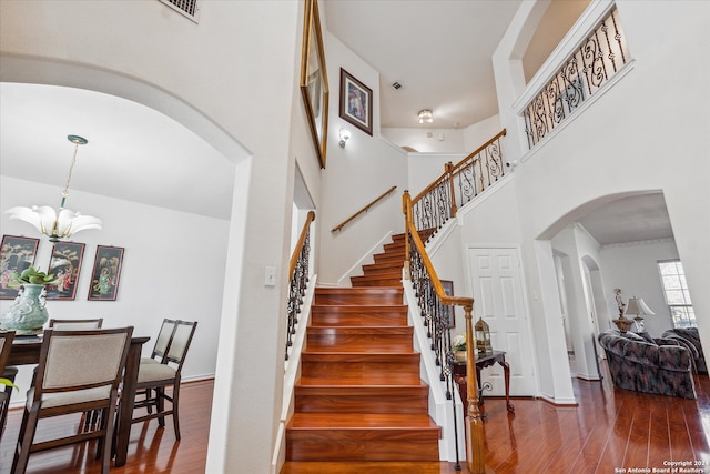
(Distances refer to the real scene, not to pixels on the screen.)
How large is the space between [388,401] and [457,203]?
4.58m

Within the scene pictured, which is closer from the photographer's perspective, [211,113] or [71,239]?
[211,113]

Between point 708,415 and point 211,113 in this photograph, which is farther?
point 708,415

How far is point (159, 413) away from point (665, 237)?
10.3 metres

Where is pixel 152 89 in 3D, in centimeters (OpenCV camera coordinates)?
(-106, -77, 159)

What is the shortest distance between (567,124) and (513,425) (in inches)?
130

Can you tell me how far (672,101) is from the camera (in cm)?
225

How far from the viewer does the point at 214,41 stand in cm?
192

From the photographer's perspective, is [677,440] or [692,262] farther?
[677,440]

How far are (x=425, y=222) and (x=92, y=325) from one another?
5.03 metres

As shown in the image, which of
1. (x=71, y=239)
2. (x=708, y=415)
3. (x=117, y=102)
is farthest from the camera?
(x=71, y=239)

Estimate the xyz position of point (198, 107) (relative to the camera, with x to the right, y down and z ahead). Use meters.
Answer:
(-0.91, -0.76, 1.76)

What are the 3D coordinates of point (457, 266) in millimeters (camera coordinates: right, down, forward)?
(1516, 442, 4465)

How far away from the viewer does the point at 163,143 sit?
10.9 feet

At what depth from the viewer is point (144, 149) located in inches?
135

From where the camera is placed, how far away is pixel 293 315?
9.25ft

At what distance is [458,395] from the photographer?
2.40m

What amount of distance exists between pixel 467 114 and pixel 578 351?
5.72m

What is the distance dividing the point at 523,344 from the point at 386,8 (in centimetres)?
566

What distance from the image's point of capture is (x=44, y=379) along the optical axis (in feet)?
6.60

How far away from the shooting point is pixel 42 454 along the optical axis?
2.51 meters

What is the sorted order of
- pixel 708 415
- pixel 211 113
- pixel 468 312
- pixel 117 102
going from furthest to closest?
pixel 708 415, pixel 117 102, pixel 468 312, pixel 211 113

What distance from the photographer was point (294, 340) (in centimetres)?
280
